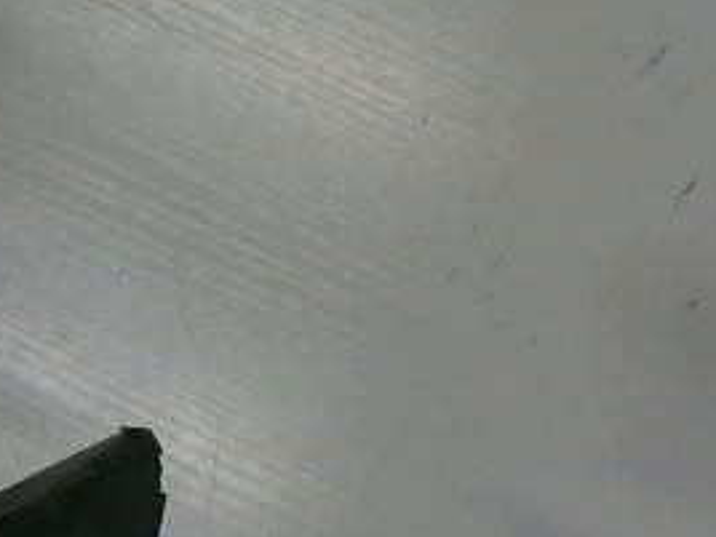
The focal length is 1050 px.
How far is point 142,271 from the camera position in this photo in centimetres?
30.7

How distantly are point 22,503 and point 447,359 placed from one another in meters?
0.18

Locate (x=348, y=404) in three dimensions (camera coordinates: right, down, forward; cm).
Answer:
(-0.2, 3.8, 29.1)

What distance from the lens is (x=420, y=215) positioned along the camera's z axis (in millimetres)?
287

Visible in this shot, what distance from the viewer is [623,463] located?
0.27 meters

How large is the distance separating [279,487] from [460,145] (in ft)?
0.35

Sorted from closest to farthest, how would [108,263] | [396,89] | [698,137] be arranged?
[698,137] < [396,89] < [108,263]

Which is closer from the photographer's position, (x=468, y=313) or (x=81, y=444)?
(x=468, y=313)

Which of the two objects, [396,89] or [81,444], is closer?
[396,89]

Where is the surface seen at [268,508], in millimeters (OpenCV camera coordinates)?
(-25, 67, 296)

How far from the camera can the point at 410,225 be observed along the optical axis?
0.29m

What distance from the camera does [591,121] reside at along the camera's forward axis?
0.904 feet

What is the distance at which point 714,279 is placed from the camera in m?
0.27

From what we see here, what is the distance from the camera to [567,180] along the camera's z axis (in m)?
0.28

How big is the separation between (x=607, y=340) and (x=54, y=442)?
0.528ft

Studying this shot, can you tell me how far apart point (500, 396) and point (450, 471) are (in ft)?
0.08

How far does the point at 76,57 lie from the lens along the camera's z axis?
31.4cm

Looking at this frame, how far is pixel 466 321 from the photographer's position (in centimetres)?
28.3

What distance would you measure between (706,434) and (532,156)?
0.285 feet

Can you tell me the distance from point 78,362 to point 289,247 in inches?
2.79

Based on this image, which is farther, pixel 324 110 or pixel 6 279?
pixel 6 279

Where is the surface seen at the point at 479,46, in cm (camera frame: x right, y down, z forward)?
(3.3, -5.9, 28.4)

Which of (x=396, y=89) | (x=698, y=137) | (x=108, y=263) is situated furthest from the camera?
(x=108, y=263)
